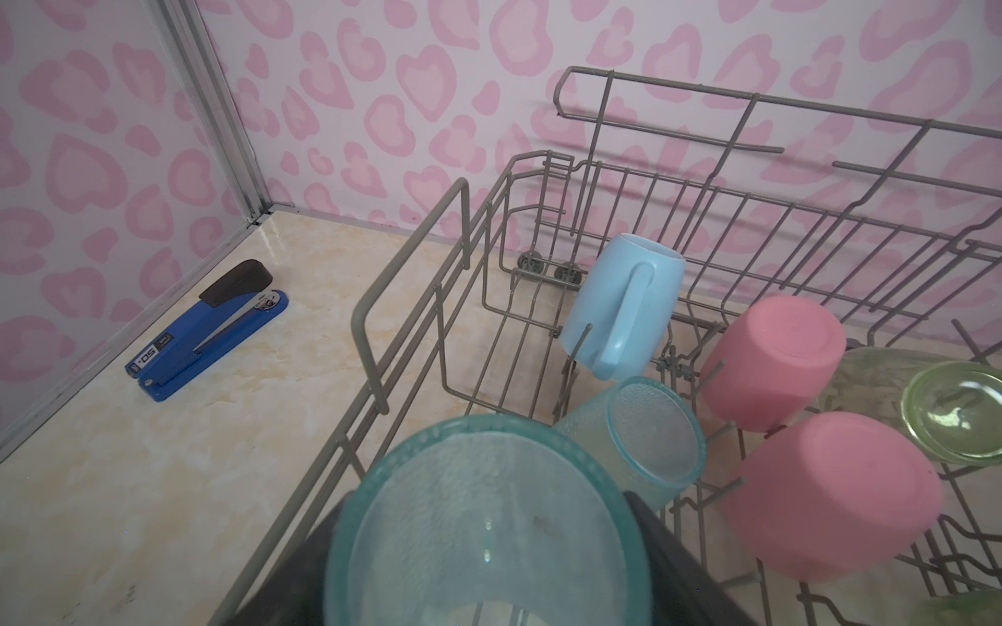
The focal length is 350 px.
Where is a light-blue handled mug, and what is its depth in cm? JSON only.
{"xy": [628, 296], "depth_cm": 26.2}
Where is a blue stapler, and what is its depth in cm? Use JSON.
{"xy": [238, 305], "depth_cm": 37.1}
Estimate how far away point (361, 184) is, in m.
0.53
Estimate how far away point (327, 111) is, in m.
0.47
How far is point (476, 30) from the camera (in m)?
0.38
